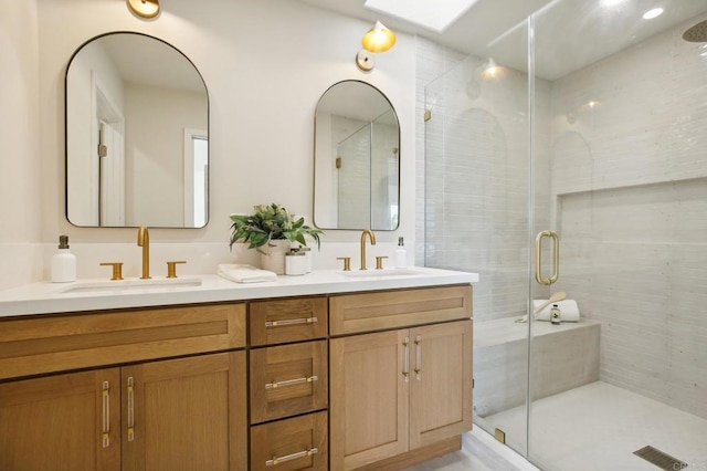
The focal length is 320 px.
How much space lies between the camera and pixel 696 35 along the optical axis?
1.50 metres

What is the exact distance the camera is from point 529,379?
1.79 m

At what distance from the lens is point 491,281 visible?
2.06m

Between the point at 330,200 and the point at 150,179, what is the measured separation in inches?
36.4

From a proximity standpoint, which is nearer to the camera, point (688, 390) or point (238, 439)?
point (238, 439)

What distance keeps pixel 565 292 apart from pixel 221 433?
75.7 inches

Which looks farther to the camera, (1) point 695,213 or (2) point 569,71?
(2) point 569,71

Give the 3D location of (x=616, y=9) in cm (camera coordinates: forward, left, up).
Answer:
(164, -134, 115)

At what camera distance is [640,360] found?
1783mm

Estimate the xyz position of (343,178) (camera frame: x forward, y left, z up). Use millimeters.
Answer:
(1971, 64, 349)

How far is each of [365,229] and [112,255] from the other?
1298mm

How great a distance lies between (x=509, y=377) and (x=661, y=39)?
6.35ft

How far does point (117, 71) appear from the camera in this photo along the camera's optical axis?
4.97 ft

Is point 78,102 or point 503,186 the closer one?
point 78,102

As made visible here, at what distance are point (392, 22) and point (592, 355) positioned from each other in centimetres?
238

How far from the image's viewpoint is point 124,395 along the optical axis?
3.39 feet

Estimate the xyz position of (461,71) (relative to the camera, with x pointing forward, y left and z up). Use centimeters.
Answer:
(215, -72, 110)

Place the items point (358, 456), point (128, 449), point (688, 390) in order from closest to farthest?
point (128, 449) → point (358, 456) → point (688, 390)

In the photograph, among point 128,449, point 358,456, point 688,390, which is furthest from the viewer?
point 688,390

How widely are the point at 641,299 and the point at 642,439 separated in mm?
708

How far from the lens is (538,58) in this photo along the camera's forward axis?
1811 mm

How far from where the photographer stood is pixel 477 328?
6.65 feet

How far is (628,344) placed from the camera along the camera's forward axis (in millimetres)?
1817
